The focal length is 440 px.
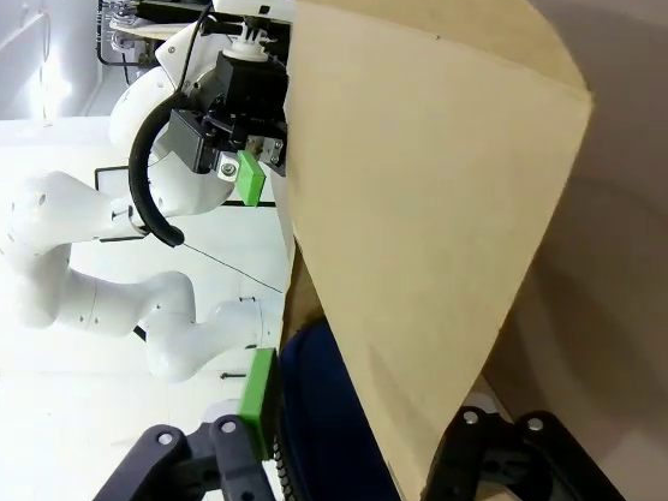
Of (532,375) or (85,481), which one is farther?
(85,481)

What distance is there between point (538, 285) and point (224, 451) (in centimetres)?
17.8

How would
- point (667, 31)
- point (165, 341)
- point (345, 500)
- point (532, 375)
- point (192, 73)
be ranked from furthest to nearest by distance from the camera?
point (165, 341) → point (192, 73) → point (345, 500) → point (532, 375) → point (667, 31)

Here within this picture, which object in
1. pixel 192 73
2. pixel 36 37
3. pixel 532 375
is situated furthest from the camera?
pixel 36 37

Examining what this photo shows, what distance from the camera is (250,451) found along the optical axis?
0.092 meters

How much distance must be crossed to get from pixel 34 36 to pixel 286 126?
13.049 ft

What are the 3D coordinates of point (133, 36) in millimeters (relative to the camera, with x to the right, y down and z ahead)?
(-847, -895, 1543)

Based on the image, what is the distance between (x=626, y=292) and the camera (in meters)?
0.155

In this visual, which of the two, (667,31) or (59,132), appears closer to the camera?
(667,31)

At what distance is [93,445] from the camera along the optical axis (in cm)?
231.5

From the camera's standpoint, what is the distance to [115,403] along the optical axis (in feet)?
8.381

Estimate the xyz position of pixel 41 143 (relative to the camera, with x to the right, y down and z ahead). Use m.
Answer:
(-1.240, -0.445, 1.510)

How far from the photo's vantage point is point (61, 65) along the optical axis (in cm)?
357.6

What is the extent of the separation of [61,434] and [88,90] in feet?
13.329

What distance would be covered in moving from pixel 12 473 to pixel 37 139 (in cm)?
210.5

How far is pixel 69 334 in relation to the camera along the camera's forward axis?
2310 mm

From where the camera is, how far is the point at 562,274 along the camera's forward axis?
7.57 inches

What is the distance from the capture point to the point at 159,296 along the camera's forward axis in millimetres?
889

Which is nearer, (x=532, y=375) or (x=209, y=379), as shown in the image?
(x=532, y=375)

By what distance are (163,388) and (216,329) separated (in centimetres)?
223.9

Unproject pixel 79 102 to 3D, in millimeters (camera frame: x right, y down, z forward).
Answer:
(-2984, -1713, 4286)

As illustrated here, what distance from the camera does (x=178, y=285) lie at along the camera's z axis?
919 millimetres

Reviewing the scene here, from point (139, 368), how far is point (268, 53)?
287.7 centimetres
